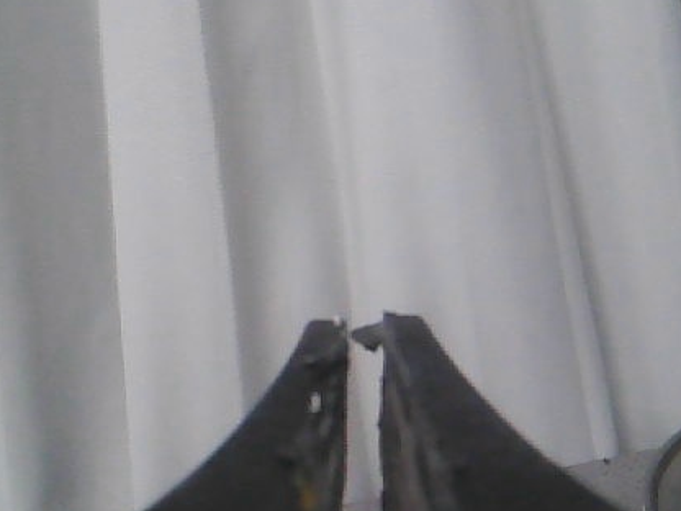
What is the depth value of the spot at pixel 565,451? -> 0.662 meters
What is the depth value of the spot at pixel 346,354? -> 0.104 meters
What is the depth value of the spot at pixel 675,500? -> 0.322 meters
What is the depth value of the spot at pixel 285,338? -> 0.654 meters
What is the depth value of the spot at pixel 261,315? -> 0.646 meters
